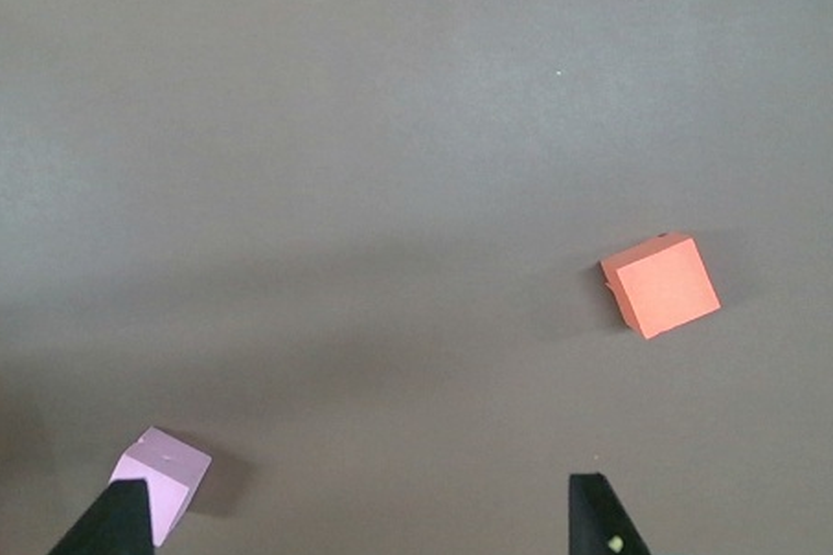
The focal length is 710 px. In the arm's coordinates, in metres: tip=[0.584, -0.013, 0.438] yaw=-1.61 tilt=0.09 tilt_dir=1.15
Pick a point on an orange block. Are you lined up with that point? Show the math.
Orange block: at (659, 283)
Spot straight below the gripper: (435, 254)
Gap right in the picture ≈ 0.171 m
Gap up in the picture ≈ -0.014 m
Picture right, in the arm's axes = (cos(yaw), sin(yaw)) = (cos(-1.61), sin(-1.61)) = (-0.039, -0.999)
Picture up, in the arm's axes = (-sin(yaw), cos(yaw)) = (0.999, -0.039)
Move = gap right * picture right + gap up * picture up = 0.171 * (-0.039, -0.999) + (-0.014) * (0.999, -0.039) = (-0.021, -0.170) m
Goal = tip + move = (0.584, -0.013) + (-0.021, -0.170) = (0.563, -0.183) m
Distance to move = sqrt((-0.021)^2 + (-0.170)^2) = 0.171 m
Lined up (within 0.02 m)? 0.171 >= 0.02, so no
